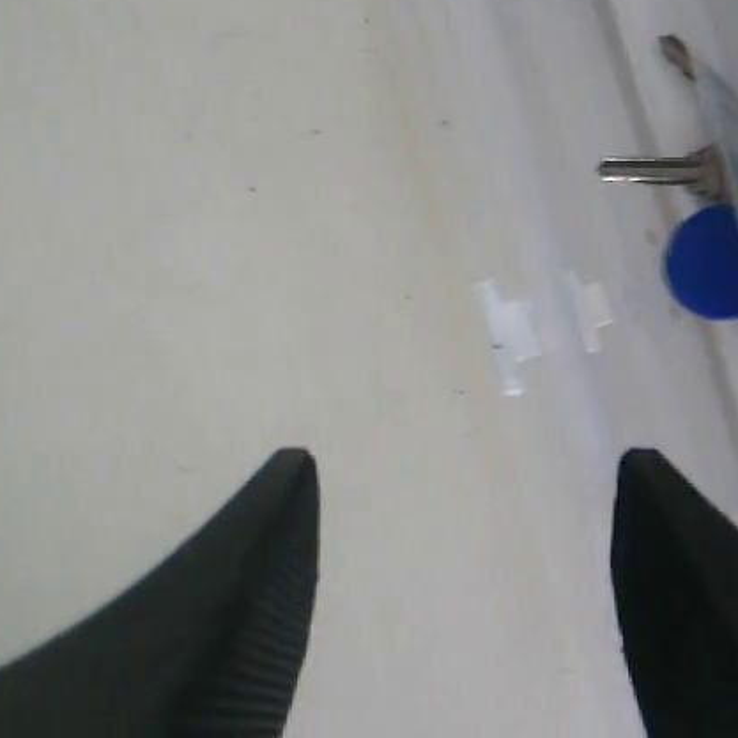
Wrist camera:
Relative to the gripper, how far over to the left or right is the keys seen at x=724, y=261?
=> right: 2.8 inches
How far is it, along the gripper's heading, from the fingertips to the keys seen at x=724, y=261?
=> approximately 5.1 inches
